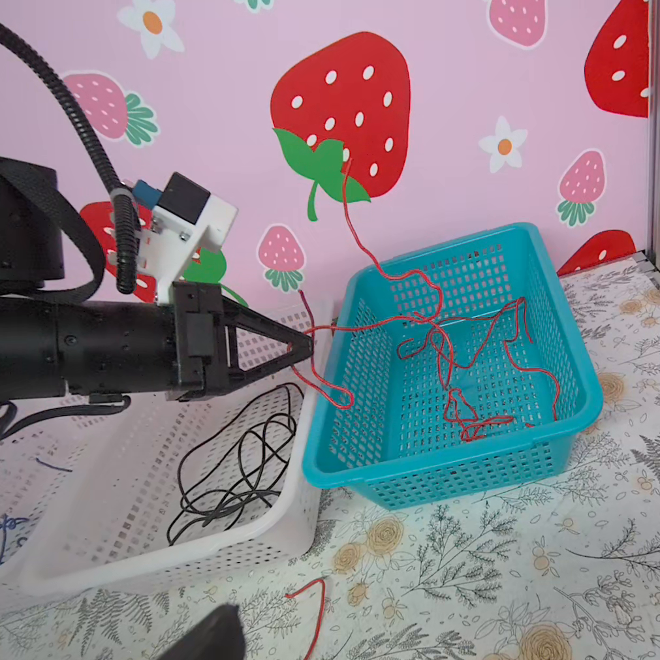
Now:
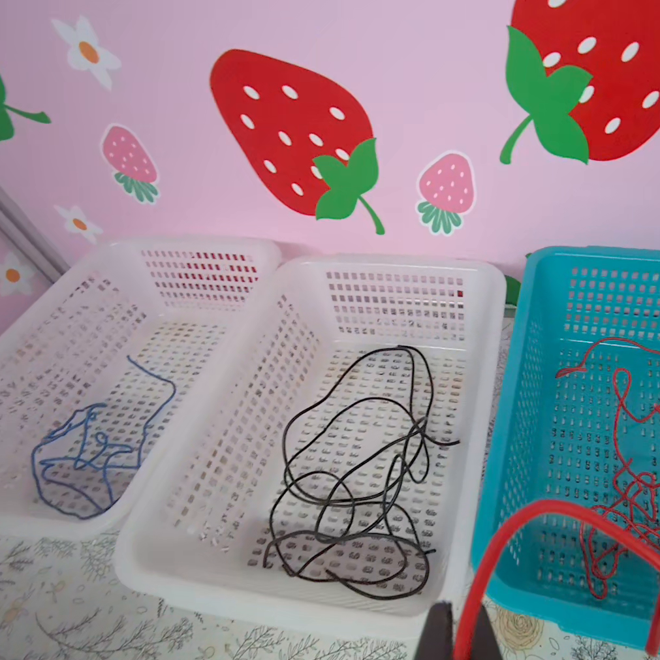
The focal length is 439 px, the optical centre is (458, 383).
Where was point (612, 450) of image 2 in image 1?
[448, 393]
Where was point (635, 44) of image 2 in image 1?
[360, 113]
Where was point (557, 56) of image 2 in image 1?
[314, 137]
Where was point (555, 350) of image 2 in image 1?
[400, 344]
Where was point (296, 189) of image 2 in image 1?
hidden
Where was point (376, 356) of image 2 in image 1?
[260, 400]
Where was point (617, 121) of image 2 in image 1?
[375, 165]
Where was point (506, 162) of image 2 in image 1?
[314, 219]
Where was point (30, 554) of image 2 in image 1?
out of view
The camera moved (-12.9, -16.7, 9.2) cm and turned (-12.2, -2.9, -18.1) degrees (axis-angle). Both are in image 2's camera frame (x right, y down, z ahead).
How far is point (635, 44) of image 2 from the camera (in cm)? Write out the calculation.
In image 1: (360, 113)
Lens distortion: small, but non-square pixels can throw off triangulation
Estimated depth ≈ 37.5 cm
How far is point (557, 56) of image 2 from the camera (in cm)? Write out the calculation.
In image 1: (314, 137)
Lens distortion: small, but non-square pixels can throw off triangulation
Estimated depth ≈ 39.1 cm
